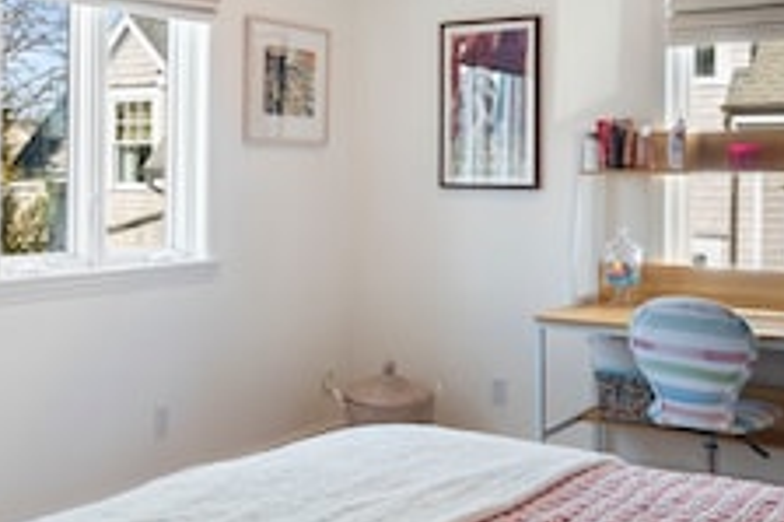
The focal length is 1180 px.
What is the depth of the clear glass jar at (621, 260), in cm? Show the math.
Edges: (622, 229), (622, 301)
True span ≈ 27.6 cm
Span in the image = 301 - 229 = 72 px
Distance = focal length · true span / span in the image = 1180 · 27.6 / 72 = 452.3 cm
